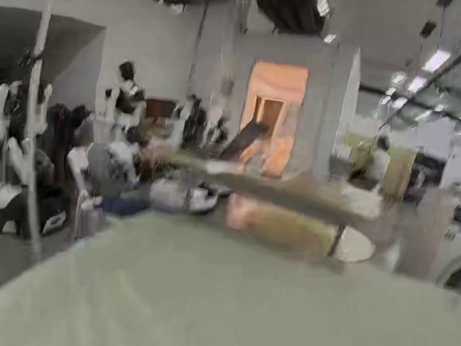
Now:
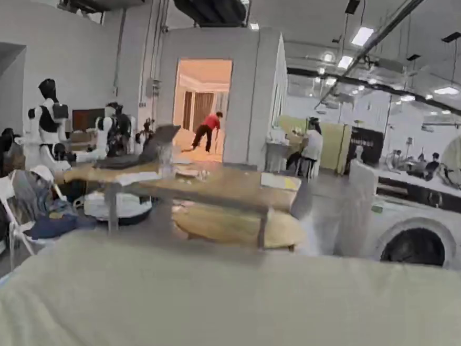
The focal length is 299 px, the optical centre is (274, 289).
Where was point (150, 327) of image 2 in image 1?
[241, 316]
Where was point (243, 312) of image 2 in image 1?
[331, 315]
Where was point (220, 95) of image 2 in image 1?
[289, 104]
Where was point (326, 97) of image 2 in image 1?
[392, 119]
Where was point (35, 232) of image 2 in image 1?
[104, 208]
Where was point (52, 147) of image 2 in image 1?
[125, 130]
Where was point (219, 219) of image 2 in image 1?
[291, 224]
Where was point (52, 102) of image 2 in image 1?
[130, 85]
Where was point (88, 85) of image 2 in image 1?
[164, 75]
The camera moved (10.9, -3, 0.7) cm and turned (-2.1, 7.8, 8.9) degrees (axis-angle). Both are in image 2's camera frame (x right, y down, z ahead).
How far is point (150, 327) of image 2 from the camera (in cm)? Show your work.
In image 1: (241, 316)
Lens distortion: too large to triangulate
Depth by eye ≈ 55.0 cm
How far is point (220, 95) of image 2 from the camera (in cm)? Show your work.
In image 1: (289, 104)
Lens distortion: too large to triangulate
Depth by eye ≈ 525.9 cm
